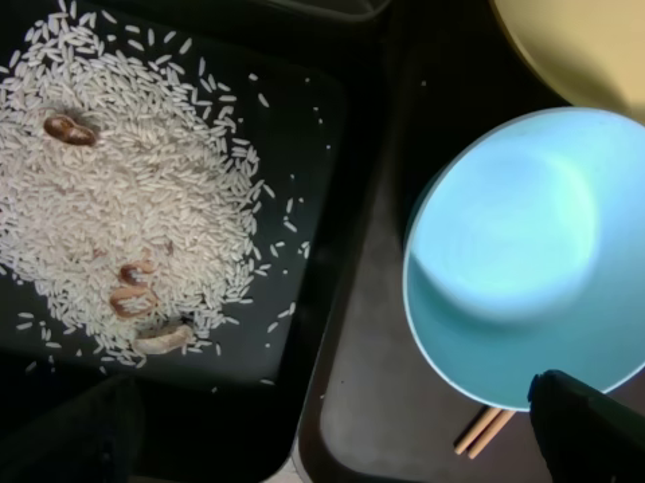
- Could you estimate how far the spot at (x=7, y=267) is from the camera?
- 19.5 cm
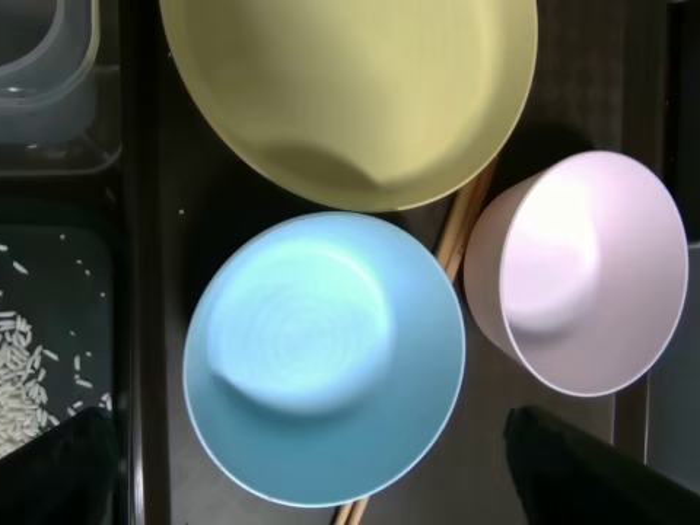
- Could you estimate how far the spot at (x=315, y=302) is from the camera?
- 23.5 cm
